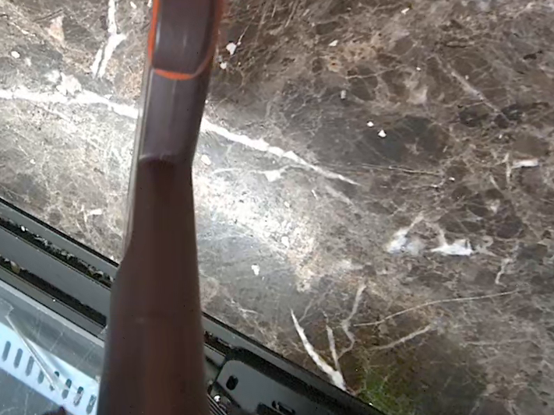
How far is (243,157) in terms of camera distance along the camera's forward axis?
323 mm

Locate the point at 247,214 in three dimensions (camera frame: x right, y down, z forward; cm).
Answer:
(-2.1, 0.3, 33.5)

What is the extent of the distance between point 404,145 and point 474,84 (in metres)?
0.044

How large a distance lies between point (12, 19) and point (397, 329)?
0.301 meters

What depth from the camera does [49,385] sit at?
15.34 inches

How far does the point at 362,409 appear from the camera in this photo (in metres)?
0.360

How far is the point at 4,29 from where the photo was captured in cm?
30.6

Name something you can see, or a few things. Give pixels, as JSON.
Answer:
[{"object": "brown brush", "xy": [188, 22]}]

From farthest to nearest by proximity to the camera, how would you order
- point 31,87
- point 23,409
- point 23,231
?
1. point 23,409
2. point 23,231
3. point 31,87

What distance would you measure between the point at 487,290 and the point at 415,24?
14.4 centimetres

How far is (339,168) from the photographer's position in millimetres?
321

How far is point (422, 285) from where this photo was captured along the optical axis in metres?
0.340

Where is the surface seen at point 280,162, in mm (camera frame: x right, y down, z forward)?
(-1, -26, 323)

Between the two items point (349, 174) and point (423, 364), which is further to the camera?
point (423, 364)

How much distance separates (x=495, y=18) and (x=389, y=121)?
68mm

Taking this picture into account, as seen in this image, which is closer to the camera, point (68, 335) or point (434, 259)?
point (434, 259)

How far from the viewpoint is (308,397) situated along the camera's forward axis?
36.4cm

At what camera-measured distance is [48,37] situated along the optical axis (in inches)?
12.09
